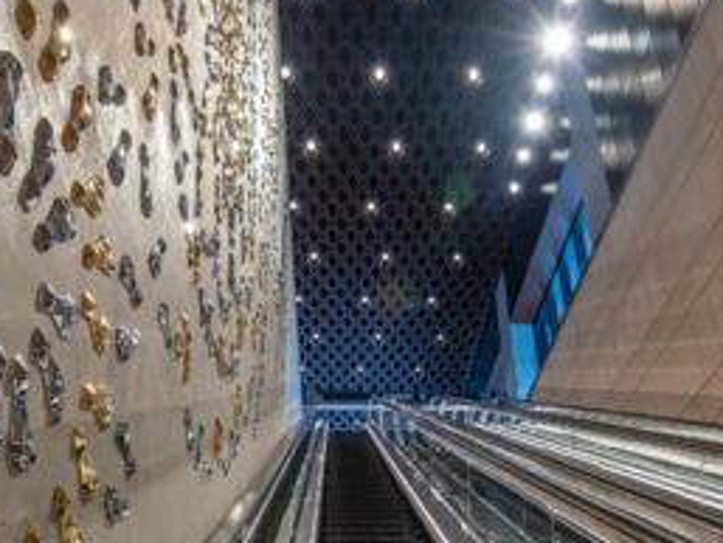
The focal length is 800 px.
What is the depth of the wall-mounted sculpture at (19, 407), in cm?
162.9
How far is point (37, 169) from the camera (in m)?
1.744
